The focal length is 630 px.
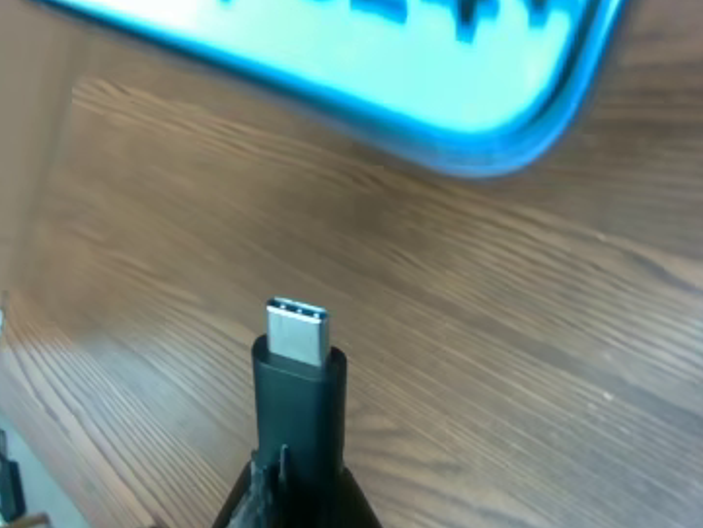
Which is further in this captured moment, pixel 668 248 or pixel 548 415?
pixel 548 415

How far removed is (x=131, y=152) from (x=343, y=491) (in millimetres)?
657

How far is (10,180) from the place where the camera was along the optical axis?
0.739 metres

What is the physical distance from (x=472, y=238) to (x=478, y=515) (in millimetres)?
173

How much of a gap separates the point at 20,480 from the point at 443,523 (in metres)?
2.269

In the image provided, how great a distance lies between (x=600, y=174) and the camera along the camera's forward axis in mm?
378

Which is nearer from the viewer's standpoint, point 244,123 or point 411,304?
point 411,304

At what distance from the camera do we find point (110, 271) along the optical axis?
66.4 cm

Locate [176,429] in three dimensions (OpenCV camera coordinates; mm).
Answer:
(-159, 150, 565)

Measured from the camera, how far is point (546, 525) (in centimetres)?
36.6

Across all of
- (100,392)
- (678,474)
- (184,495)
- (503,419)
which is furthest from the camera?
(100,392)

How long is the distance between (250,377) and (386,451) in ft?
0.464

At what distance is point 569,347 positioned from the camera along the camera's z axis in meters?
0.373

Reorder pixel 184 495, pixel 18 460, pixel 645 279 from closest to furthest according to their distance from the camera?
pixel 645 279 < pixel 184 495 < pixel 18 460

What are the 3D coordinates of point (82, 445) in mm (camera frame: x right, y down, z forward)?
(-284, 191, 650)

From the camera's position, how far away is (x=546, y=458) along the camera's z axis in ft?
1.218

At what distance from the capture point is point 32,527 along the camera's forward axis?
6.729 ft

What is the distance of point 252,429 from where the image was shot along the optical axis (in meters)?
0.509

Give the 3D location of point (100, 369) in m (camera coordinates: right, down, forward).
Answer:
(-0.265, 0.111, 0.651)

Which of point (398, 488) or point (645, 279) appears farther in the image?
point (398, 488)

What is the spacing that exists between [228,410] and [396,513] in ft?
0.577

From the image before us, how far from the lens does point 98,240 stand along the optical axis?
2.262ft

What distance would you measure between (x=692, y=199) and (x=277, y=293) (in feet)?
0.987
